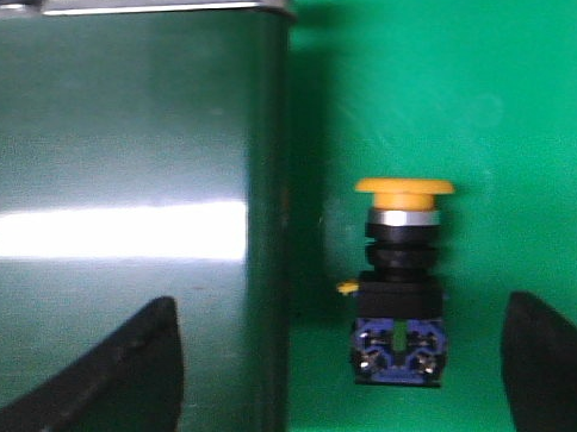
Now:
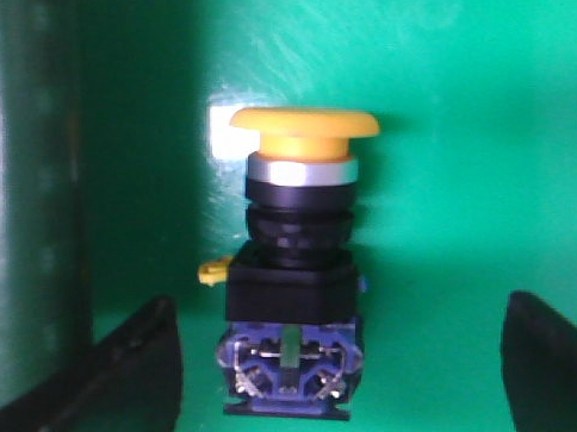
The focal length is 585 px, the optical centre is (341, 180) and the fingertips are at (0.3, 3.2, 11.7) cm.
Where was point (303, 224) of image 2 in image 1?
[407, 251]
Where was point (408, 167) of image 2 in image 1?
[471, 220]
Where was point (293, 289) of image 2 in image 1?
[401, 295]
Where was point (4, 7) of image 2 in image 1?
[255, 107]
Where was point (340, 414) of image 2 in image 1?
[434, 384]
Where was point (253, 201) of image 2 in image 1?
[372, 238]
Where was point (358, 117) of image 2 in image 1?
[438, 181]
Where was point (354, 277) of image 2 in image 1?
[439, 290]
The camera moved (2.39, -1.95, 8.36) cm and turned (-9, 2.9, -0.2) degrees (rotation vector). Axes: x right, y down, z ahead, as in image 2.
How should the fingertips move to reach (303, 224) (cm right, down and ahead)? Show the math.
Same point in image 1: (407, 251)
Lens distortion: small
With the camera's turn undone = (407, 251) rotated by (9, -2.9, 0.2) degrees = (377, 159)
Parallax in x = 377 − 303 = 74 px
Pixels from centre = 377 − 341 = 36 px
Depth = (focal length × move right − pixels from centre × move ahead) ÷ parallax = (585 × 2.39 − 36 × 8.36) ÷ 74 = (1398.15 − 300.96) ÷ 74 = 1097.19 ÷ 74 = 14.8 cm
Right of the camera = (x − centre x) × depth ÷ focal length = (303 − 341) × 14.8 ÷ 585 = -1.0 cm
Down from the camera = (y − centre y) × depth ÷ focal length = (224 − 180) × 14.8 ÷ 585 = 1.1 cm
Offset = (right, down, depth) − fingertips = (-1.0, 1.1, 14.8) − (0.3, 3.2, 11.7) = (-1.3, -2.1, 3.1) cm
Between the fingers? no
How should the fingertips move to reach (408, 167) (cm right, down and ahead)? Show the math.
Same point in image 1: (471, 220)
Lens distortion: small
With the camera's turn undone = (471, 220) rotated by (9, -2.9, 0.2) degrees = (440, 128)
Parallax in y = 128 − 167 = -39 px
Pixels from centre = 128 − 180 = -52 px
Depth = (focal length × move down − pixels from centre × move ahead) ÷ parallax = (585 × (-1.95) − (-52) × 8.36) ÷ (-39) = (-1140.75 − (-434.72)) ÷ (-39) = -706.03 ÷ (-39) = 18.1 cm
Right of the camera = (x − centre x) × depth ÷ focal length = (408 − 341) × 18.1 ÷ 585 = 2.1 cm
Down from the camera = (y − centre y) × depth ÷ focal length = (167 − 180) × 18.1 ÷ 585 = -0.4 cm
Offset = (right, down, depth) − fingertips = (2.1, -0.4, 18.1) − (0.3, 3.2, 11.7) = (1.8, -3.6, 6.4) cm
Between the fingers? no
